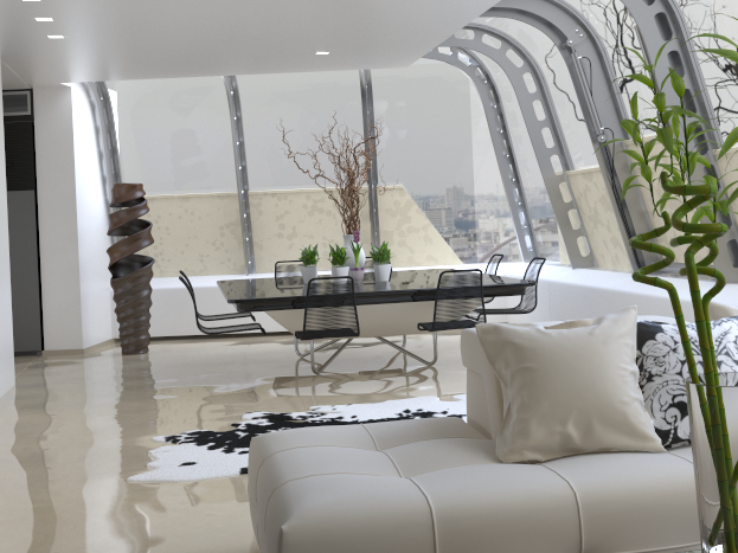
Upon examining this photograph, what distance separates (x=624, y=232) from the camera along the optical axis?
30.2 ft

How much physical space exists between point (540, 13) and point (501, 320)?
172 inches

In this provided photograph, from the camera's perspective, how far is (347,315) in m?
8.70

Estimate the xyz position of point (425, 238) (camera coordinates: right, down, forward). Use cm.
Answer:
(69, -46, 1271)

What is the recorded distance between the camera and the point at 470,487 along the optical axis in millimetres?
3293

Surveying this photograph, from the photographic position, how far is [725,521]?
7.30 ft

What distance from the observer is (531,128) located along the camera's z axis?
10.6 metres

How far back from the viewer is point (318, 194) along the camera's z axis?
12588mm

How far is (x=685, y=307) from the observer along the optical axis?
25.5 ft

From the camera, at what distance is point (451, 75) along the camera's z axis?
39.4ft

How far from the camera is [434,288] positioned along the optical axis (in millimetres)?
8366

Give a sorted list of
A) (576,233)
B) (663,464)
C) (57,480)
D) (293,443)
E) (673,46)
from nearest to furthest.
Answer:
(663,464), (293,443), (57,480), (673,46), (576,233)

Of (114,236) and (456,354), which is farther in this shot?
(114,236)

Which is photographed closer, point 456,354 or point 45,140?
point 456,354

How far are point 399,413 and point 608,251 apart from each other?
4053 millimetres

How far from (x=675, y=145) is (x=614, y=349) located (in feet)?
5.09

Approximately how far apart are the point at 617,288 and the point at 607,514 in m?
6.02

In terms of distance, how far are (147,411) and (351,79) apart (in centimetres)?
556

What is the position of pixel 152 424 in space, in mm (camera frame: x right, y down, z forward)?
(-1462, 998, 7288)

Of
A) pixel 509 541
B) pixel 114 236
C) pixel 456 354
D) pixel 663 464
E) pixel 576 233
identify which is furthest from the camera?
pixel 114 236

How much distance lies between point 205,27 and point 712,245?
6605 mm

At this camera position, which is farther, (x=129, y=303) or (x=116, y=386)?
(x=129, y=303)

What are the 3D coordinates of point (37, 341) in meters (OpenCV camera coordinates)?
(-3.58, 0.70, 11.69)
